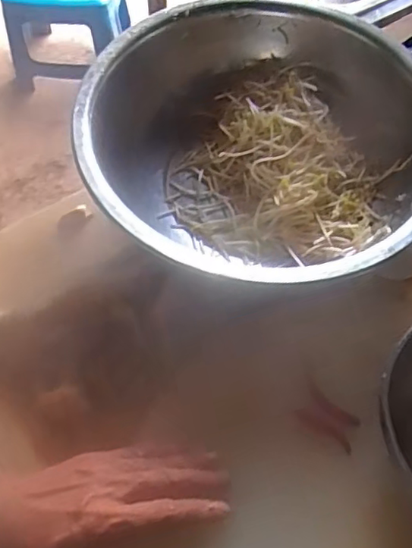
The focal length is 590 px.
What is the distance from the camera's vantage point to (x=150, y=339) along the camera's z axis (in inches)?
20.48

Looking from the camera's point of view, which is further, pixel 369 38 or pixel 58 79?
pixel 58 79

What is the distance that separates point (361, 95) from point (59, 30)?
1.534 metres

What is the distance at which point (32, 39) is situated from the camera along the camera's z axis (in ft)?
6.258

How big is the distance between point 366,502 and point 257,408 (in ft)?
0.340

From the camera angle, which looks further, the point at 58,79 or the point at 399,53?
the point at 58,79

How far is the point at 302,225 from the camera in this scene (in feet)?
1.952

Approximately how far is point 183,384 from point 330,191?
0.253m

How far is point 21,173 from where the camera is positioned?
5.626ft

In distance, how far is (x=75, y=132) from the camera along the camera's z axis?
53.8 centimetres

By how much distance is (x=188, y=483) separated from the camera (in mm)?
440

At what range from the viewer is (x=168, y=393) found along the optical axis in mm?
504

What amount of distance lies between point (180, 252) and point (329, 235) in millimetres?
175

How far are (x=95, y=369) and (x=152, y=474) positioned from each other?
12.2 centimetres

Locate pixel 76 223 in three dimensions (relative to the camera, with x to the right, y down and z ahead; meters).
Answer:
(-0.138, -0.055, 0.627)

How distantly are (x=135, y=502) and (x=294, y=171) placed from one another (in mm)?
353

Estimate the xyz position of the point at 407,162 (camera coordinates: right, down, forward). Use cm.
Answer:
(21.0, -11.6, 60.1)

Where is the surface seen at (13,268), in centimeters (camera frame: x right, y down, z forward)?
(-20.0, -0.7, 61.9)

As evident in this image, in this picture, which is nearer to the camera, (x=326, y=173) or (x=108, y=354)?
(x=108, y=354)

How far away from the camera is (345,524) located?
447mm

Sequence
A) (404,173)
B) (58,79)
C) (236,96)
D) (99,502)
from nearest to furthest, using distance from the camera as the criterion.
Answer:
(99,502) → (404,173) → (236,96) → (58,79)

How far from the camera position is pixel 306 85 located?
2.092 ft

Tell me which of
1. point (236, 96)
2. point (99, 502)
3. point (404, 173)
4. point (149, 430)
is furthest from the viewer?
point (236, 96)
